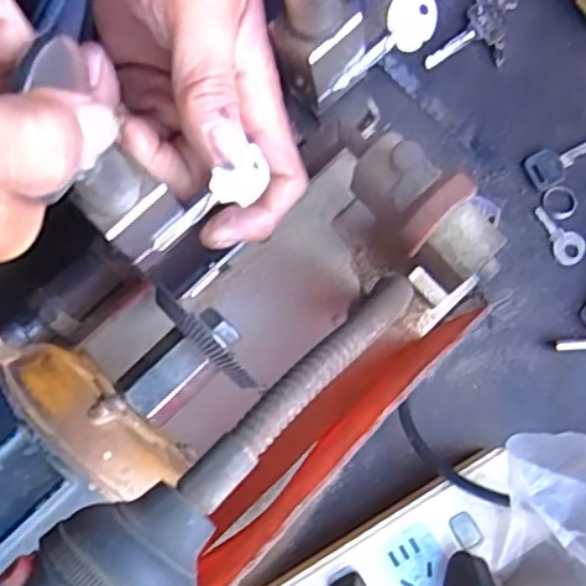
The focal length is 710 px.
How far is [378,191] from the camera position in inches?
11.26

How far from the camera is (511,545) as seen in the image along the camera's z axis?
1.119 feet

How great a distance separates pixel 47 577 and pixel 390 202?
18.5cm

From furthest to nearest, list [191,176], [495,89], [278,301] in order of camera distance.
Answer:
[495,89] → [278,301] → [191,176]

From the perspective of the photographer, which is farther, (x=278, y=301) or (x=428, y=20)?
(x=278, y=301)

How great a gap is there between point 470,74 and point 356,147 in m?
0.17

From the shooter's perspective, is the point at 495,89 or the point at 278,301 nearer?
the point at 278,301

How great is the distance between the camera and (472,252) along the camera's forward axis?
27.5 cm

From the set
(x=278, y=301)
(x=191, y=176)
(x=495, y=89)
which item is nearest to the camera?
(x=191, y=176)

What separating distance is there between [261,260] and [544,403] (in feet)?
0.58

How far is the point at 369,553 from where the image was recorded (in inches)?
13.76

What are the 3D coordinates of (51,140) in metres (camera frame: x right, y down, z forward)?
(-0.059, -0.038, 0.190)

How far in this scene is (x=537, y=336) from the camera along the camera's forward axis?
393 millimetres

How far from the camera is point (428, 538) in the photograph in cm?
34.7

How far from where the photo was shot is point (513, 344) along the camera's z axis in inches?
15.50

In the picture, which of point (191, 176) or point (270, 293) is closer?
point (191, 176)

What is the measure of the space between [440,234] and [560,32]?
228 mm

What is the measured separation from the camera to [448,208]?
0.884 ft

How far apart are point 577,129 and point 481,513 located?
23.6 centimetres

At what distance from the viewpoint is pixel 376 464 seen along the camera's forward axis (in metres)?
0.38

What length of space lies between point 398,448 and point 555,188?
0.18 metres

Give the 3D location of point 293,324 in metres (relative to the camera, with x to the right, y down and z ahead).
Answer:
(0.002, 0.016, 0.358)

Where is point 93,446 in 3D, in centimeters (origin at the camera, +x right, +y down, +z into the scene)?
(-6.3, 5.0, 23.5)
